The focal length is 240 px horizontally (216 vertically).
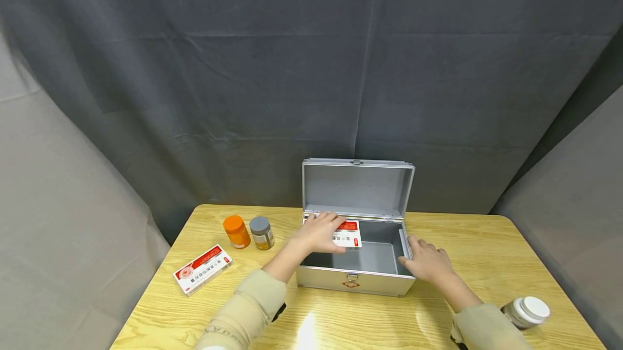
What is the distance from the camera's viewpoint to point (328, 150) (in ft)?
1.971

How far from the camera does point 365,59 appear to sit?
44.4 centimetres

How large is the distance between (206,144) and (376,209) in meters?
0.498

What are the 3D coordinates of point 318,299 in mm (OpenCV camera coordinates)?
(35, 325, 556)

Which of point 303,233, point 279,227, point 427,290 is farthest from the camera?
point 279,227

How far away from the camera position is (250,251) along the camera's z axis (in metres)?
0.675

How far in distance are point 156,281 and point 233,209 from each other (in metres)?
0.301

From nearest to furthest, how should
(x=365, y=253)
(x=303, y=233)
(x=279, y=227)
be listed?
(x=303, y=233) → (x=365, y=253) → (x=279, y=227)

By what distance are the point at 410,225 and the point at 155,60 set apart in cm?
79.3

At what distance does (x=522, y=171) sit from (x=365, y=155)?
43.6 cm

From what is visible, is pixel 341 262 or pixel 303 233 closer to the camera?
pixel 303 233

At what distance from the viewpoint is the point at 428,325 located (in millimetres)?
506

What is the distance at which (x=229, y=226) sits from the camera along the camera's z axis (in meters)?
0.626

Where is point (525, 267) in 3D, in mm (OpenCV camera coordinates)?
(554, 258, 595)

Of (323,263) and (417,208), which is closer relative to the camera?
(323,263)

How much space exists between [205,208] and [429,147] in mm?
719

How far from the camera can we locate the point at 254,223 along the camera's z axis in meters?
0.632

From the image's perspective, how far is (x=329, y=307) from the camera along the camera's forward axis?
539mm

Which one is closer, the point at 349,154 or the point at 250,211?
the point at 349,154

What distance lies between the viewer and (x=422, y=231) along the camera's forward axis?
693 millimetres

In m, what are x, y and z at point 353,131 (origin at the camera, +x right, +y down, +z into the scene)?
(0.116, -0.110, 0.550)

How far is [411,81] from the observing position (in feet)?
1.623

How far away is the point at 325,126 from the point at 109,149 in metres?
0.502
